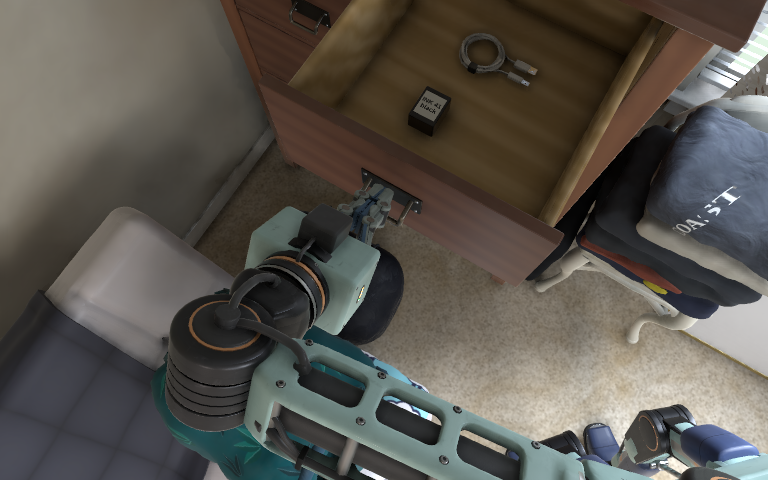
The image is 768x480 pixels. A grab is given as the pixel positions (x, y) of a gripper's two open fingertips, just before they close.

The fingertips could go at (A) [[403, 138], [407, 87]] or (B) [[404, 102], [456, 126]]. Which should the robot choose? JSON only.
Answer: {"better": "B", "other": "slips"}

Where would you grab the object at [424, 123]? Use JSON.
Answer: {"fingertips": [[410, 105], [448, 125]]}

